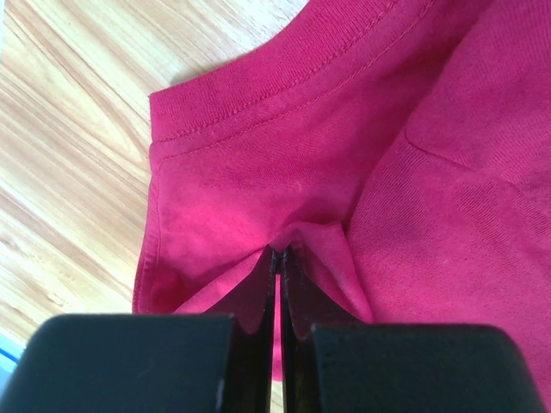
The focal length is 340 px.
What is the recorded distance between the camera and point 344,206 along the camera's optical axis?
13.8 centimetres

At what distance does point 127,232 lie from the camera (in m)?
0.188

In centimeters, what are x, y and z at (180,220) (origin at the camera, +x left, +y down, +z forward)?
(5.0, 0.6, 16.5)

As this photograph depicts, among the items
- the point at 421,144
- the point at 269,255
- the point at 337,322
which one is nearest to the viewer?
the point at 337,322

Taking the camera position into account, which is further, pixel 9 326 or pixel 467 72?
pixel 9 326

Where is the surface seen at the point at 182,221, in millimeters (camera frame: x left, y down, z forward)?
(48, 6, 165)

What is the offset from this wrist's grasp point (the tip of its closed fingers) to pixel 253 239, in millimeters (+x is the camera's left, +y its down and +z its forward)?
(12, -6, 13)

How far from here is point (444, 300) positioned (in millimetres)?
145

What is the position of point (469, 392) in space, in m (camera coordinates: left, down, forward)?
(-0.016, 0.016, 0.029)

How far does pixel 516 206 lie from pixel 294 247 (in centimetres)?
8.4

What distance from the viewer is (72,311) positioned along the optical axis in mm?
277

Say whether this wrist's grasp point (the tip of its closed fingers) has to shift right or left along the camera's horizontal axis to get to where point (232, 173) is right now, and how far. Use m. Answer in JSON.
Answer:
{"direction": "left", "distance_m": 0.019}

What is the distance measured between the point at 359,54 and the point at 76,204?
0.560 feet

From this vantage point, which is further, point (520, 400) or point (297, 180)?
point (297, 180)

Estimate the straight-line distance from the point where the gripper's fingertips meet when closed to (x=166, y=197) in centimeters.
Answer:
5.8

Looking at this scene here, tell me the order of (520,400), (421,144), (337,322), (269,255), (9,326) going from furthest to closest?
(9,326)
(269,255)
(421,144)
(337,322)
(520,400)

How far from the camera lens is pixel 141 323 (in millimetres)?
33

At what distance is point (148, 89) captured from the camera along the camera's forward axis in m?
0.128

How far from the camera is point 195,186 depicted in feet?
0.475

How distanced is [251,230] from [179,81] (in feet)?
0.233

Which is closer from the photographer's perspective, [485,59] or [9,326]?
[485,59]

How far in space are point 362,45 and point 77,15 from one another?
10.2cm

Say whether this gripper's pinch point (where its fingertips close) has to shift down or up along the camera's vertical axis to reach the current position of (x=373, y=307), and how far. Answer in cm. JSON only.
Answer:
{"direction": "down", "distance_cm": 2.6}

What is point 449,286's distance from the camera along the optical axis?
0.456 ft

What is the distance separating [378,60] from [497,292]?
4.05 inches

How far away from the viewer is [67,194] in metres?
0.185

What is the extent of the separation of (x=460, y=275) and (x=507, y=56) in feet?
0.276
